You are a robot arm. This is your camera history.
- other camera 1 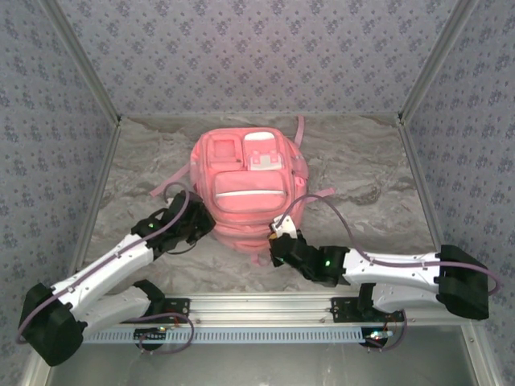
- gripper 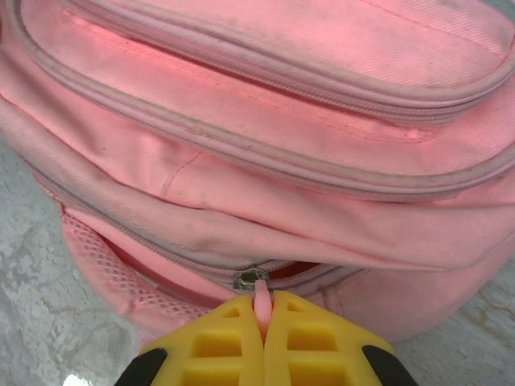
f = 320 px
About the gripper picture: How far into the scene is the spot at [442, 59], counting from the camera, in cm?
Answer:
11.1 cm
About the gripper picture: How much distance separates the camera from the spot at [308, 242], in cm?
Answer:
11.5 cm
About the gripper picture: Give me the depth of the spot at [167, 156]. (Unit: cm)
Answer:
12.5 cm
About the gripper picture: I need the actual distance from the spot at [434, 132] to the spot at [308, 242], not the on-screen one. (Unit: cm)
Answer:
6.5 cm
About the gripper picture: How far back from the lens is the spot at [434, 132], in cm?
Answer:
12.0 cm
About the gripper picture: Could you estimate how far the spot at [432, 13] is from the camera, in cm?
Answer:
11.5 cm
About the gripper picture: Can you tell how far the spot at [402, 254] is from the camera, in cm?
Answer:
11.3 cm
